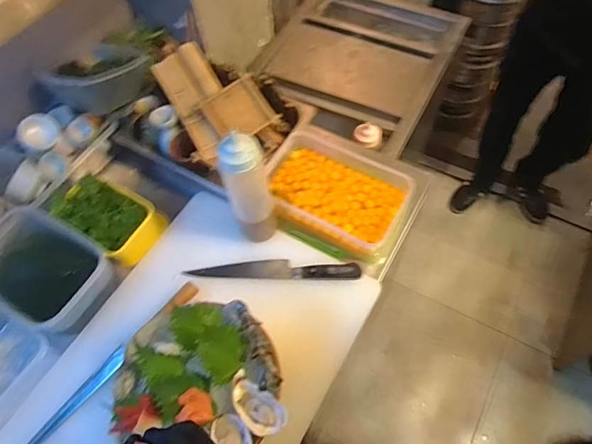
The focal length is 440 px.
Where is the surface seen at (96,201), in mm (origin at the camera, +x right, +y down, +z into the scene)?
(-371, -38, 807)

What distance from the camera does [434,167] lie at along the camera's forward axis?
2.053 meters

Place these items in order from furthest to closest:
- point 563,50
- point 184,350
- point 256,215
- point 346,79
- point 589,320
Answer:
1. point 589,320
2. point 563,50
3. point 346,79
4. point 256,215
5. point 184,350

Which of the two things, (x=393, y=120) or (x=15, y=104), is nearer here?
(x=15, y=104)

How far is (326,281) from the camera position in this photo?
2.470ft

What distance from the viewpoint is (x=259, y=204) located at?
2.296 ft

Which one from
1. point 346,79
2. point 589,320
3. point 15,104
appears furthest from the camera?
point 589,320

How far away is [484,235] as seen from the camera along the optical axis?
1.896 m

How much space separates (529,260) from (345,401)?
0.951m

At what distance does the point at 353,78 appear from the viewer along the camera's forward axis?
1.183m

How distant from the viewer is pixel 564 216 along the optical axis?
199.8cm

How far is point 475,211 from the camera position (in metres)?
2.010

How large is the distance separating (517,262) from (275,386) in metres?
1.528

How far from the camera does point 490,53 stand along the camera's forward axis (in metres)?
1.800

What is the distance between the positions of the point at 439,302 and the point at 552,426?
0.542 m

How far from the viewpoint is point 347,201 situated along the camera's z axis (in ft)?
2.689

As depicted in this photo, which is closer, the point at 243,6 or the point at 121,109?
the point at 121,109

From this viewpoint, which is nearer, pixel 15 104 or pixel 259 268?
pixel 259 268

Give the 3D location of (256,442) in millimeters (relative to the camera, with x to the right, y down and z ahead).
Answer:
(-53, 299, 589)

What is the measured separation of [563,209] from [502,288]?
0.563 m

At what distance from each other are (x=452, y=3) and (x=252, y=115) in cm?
141.0

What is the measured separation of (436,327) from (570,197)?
0.900 metres

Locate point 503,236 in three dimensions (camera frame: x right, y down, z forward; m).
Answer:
(0.902, 0.063, 1.891)
